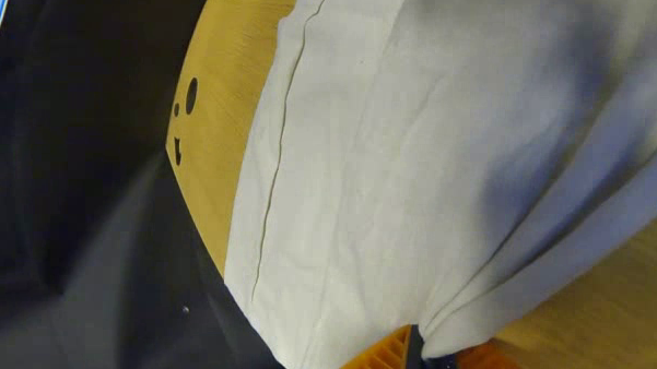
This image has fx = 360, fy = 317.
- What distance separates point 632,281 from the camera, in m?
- approx. 0.072 meters
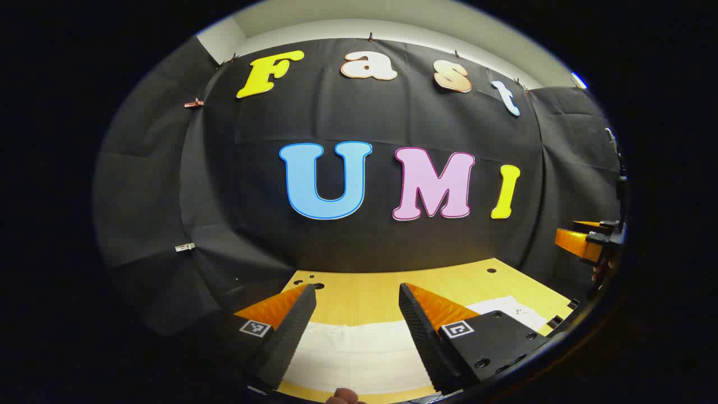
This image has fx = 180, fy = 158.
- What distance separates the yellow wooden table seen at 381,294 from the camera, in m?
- approx. 0.629 meters
